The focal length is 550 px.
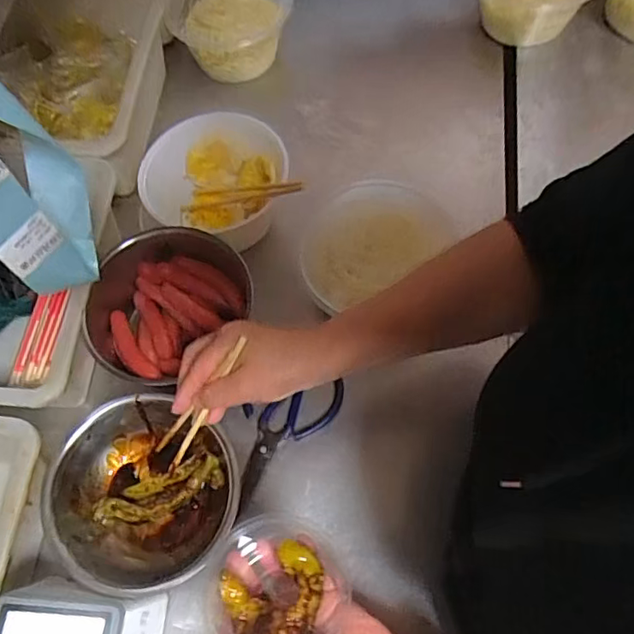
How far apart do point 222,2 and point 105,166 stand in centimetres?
33.7

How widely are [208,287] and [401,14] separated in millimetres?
561

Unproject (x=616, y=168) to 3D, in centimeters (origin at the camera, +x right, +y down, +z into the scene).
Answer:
(19.4, -9.4, 38.3)

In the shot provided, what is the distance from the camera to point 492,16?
0.789 metres

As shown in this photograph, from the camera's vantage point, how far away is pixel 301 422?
57.3cm

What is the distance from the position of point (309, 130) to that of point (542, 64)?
0.332 m

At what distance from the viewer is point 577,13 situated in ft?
2.519

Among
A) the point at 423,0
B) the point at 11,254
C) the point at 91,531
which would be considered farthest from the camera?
the point at 423,0

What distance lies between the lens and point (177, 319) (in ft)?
1.991

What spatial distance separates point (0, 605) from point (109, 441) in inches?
7.26

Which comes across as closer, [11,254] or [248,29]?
[11,254]

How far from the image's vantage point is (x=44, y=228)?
0.364 meters

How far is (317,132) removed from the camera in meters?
0.760

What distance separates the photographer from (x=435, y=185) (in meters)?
0.725

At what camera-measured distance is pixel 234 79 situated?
0.804 metres

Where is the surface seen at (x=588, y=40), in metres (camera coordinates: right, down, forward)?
(0.357, -0.361, 0.795)

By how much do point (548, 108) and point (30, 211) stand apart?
67.4 cm

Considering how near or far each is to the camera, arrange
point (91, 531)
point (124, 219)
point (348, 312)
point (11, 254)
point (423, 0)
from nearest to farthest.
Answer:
point (11, 254), point (348, 312), point (91, 531), point (124, 219), point (423, 0)

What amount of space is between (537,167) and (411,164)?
15.7 centimetres

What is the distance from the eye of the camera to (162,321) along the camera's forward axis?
1.964ft

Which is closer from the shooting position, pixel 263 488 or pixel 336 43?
pixel 263 488

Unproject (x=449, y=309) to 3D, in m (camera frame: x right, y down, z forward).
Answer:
(0.104, -0.003, 0.448)

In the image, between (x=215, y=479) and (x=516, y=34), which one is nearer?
(x=215, y=479)
